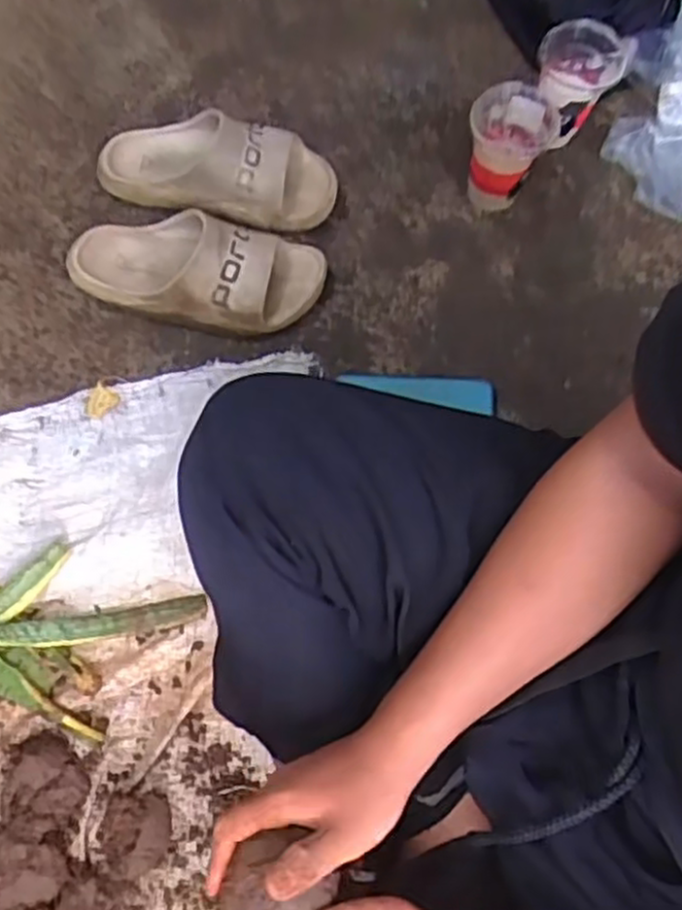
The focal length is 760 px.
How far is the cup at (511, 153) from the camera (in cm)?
87.9
